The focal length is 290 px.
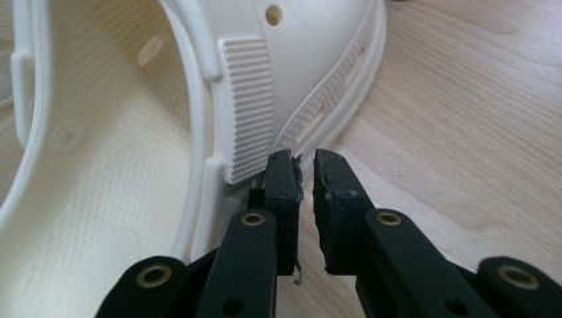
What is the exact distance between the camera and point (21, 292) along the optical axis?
0.138 metres

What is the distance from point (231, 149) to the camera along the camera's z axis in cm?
8.2

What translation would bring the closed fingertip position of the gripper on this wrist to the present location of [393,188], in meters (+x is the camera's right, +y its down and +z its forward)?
(0.047, 0.008, 0.030)

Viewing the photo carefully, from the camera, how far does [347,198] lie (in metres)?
0.075

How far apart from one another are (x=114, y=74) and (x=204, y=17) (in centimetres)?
11.5

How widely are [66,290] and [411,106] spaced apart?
193 mm

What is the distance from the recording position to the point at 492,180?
5.41 inches

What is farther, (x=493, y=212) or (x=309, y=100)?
(x=493, y=212)

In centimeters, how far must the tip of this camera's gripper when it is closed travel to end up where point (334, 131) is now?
4.7

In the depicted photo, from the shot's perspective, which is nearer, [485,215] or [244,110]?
[244,110]

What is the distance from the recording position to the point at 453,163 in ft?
0.466

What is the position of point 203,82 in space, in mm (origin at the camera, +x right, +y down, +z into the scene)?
(-20, -20, 76)

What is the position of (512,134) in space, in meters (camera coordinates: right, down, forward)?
(0.116, -0.012, 0.143)

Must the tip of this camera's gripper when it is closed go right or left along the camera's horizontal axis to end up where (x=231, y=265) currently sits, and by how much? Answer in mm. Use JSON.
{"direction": "left", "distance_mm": 19}

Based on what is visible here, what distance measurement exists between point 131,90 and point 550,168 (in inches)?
8.78

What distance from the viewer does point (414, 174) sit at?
0.143 m

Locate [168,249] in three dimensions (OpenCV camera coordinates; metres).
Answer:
(-0.053, 0.043, 0.135)

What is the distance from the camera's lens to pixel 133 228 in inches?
5.63

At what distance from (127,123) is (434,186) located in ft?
0.556

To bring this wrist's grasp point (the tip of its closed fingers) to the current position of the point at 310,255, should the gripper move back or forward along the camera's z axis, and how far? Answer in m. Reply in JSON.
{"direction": "forward", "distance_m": 0.025}

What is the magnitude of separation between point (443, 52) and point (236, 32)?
0.136 meters

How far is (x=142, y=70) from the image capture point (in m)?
0.171

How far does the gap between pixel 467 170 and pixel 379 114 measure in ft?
0.165

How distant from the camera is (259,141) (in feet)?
0.289

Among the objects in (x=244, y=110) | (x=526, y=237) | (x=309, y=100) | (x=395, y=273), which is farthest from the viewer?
(x=526, y=237)

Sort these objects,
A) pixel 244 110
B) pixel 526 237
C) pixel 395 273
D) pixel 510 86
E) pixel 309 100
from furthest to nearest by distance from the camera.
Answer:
pixel 510 86 > pixel 526 237 > pixel 309 100 > pixel 244 110 > pixel 395 273
